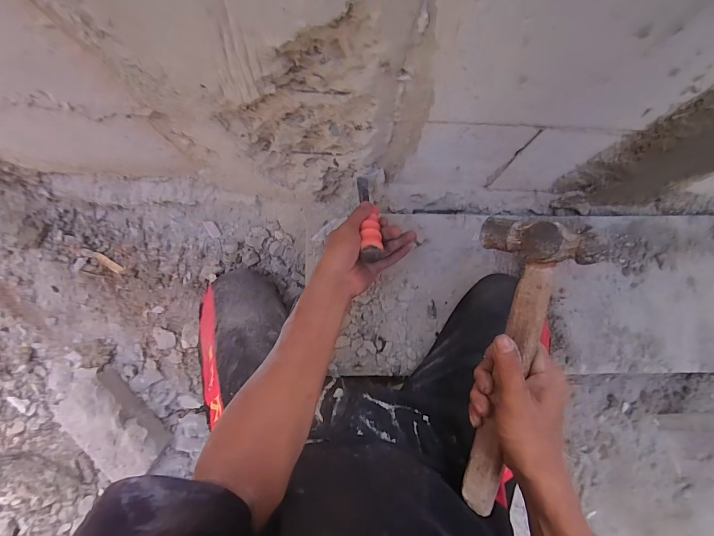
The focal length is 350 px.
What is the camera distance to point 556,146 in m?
0.52

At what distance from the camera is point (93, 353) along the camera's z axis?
0.70 metres

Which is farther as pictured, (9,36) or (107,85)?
(107,85)

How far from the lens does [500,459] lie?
349mm

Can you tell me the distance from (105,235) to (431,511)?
732 millimetres

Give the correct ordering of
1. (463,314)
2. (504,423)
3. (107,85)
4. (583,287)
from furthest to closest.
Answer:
(583,287)
(463,314)
(107,85)
(504,423)

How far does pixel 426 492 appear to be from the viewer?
1.172 ft

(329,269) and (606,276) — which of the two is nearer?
(329,269)

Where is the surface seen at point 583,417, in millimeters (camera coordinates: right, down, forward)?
(502, 331, 777)

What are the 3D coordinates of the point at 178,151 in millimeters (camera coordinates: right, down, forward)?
(-274, -179, 538)

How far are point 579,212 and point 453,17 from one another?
0.53 meters

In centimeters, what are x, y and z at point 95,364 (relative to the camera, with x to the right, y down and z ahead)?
(-51.6, 19.0, 69.2)

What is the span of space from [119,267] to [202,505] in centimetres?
58.4

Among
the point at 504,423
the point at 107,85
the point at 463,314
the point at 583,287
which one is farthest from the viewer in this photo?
the point at 583,287

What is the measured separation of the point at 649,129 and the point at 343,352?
0.56 m

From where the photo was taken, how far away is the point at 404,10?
294 millimetres

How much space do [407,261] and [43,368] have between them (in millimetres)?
749

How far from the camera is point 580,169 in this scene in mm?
581

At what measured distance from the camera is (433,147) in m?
0.53

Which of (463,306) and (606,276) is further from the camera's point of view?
(606,276)

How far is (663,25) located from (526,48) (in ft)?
0.38

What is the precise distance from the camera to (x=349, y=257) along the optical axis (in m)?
0.43

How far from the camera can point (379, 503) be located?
32.2 centimetres
